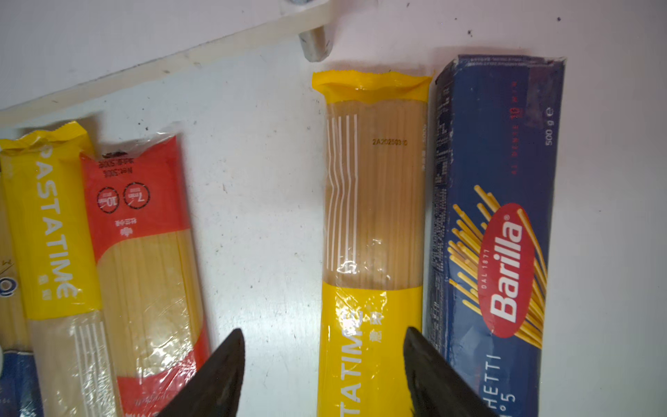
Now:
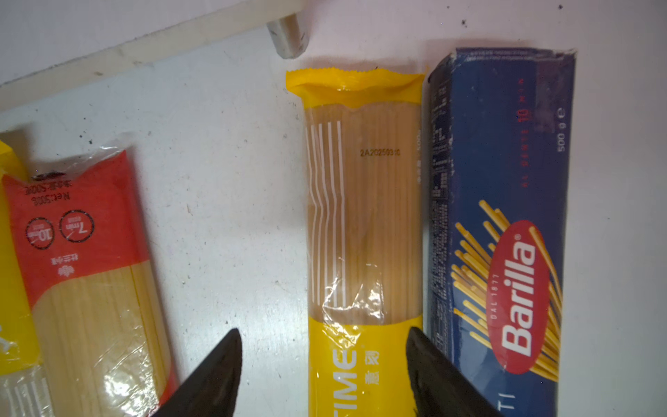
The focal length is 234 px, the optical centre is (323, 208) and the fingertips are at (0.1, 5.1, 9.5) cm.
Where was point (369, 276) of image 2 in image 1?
[376, 247]
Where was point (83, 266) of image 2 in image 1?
[140, 229]
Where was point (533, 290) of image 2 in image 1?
[519, 264]
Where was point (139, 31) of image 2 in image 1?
[201, 40]
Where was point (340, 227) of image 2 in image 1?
[353, 205]
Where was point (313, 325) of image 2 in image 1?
[326, 288]
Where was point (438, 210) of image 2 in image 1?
[439, 194]
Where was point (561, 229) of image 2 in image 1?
[546, 213]
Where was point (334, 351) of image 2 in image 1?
[344, 311]
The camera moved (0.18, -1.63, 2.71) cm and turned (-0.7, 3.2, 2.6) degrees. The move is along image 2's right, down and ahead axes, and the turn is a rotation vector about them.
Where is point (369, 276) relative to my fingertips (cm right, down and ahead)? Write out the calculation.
Same point in image 1: (376, 247)
Lens distortion: small
With the camera's turn undone = (376, 247) rotated by (0.7, -3.2, -2.6) degrees = (364, 242)
Disparity in y = 242 - 276 = -34 px
Pixels from centre = 242 - 208 = 34 px
Depth = (focal length × move down - pixels from centre × move ahead) / disparity = (234 × (-1.63) - 34 × 2.71) / (-34) = (-381.42 - 92.14) / (-34) = -473.56 / (-34) = 13.9 cm
Right of the camera ≈ 2.7 cm
Down from the camera ≈ 3.8 cm
Offset = (right, down, depth) - fingertips = (2.7, 3.8, 13.9) - (0.1, 5.1, 9.5) = (2.6, -1.3, 4.4) cm
Between the fingers? no
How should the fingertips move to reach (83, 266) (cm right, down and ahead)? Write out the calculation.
Same point in image 1: (140, 229)
Lens distortion: small
With the camera's turn undone = (140, 229) rotated by (0.7, -3.2, -2.6) degrees = (119, 236)
Disparity in x = 119 - 83 = 36 px
Pixels from centre = 119 - 323 = -204 px
Depth = (focal length × move right - pixels from centre × move ahead) / disparity = (234 × 0.18 - (-204) × 2.71) / 36 = (42.12 - (-552.84)) / 36 = 594.96 / 36 = 16.5 cm
Right of the camera ≈ -17.0 cm
Down from the camera ≈ 3.9 cm
Offset = (right, down, depth) - fingertips = (-17.0, 3.9, 16.5) - (0.1, 5.1, 9.5) = (-17.1, -1.2, 7.0) cm
Between the fingers? no
